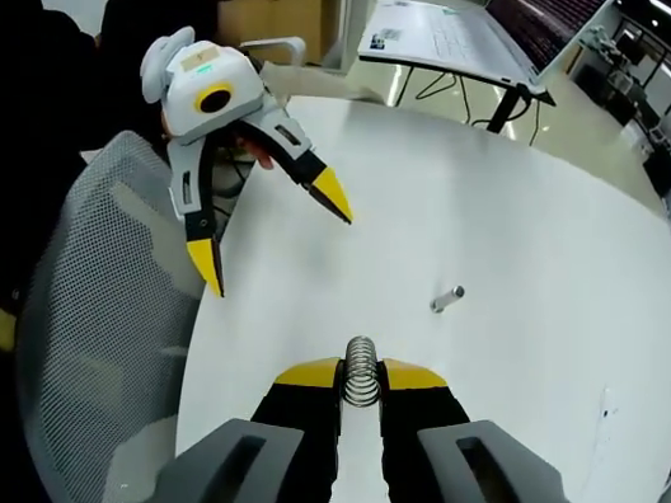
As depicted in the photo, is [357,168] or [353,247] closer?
[353,247]

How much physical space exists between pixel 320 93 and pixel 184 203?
66.0cm

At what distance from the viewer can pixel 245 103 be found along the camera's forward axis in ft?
0.562

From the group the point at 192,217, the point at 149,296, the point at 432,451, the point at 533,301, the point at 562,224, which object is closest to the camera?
the point at 432,451

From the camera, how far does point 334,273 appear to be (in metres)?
0.290

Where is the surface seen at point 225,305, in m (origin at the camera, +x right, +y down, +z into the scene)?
(-0.121, 0.059, 0.274)

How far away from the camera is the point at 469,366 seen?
0.245 meters

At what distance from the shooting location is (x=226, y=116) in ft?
0.570

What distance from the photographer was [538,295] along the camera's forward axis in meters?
0.275

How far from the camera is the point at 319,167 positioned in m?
0.210

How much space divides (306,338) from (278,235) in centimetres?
12.2

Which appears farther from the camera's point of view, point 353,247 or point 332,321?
point 353,247

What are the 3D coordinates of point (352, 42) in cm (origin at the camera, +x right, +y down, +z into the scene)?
(10.5, -171.2, 172.3)

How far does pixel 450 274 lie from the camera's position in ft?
0.948

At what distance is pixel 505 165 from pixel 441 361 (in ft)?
1.082

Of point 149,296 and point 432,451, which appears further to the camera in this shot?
point 149,296

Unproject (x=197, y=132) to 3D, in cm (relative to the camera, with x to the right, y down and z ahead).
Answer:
(-10.7, -8.9, 17.2)

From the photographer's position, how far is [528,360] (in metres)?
0.243

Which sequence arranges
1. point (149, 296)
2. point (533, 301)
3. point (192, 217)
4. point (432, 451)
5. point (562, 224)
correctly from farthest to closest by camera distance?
1. point (562, 224)
2. point (533, 301)
3. point (149, 296)
4. point (192, 217)
5. point (432, 451)

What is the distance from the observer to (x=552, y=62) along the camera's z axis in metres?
0.188

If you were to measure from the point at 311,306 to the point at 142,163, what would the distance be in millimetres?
230

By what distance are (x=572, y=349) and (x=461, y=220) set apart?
0.249 m

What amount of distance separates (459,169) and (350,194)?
0.173 m
